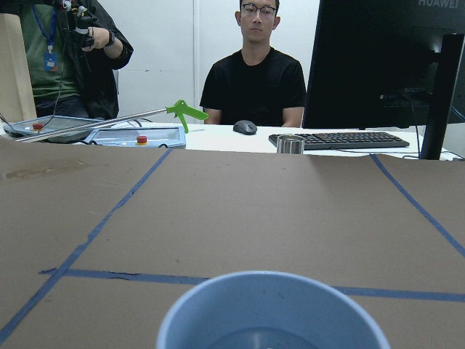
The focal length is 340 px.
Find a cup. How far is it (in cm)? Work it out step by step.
Pixel: (243, 309)
Edges: (169, 310), (363, 310)
Size in the image = 363 - 169 = 194 px
True size ~ 10.2 cm
Distance = focal length * true size / size in the image = 340 * 10.2 / 194 = 17.9 cm
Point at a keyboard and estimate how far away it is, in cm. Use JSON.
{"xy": [339, 139], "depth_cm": 109.7}
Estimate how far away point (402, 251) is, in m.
0.355
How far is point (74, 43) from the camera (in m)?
1.548
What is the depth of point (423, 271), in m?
0.324
